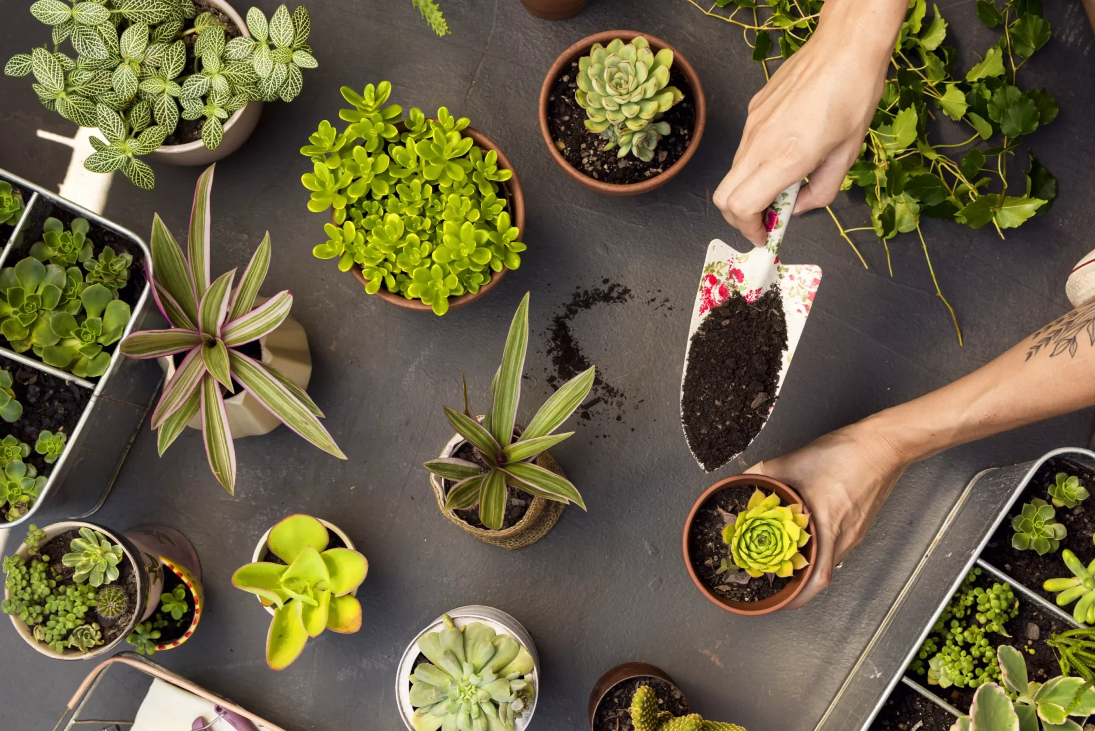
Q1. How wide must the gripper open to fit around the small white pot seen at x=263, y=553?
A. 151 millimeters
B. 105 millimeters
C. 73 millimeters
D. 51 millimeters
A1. C

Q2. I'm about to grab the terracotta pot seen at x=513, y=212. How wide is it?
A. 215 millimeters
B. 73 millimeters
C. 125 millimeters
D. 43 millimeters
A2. C

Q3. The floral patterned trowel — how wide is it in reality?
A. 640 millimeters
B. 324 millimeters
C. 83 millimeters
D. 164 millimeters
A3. C

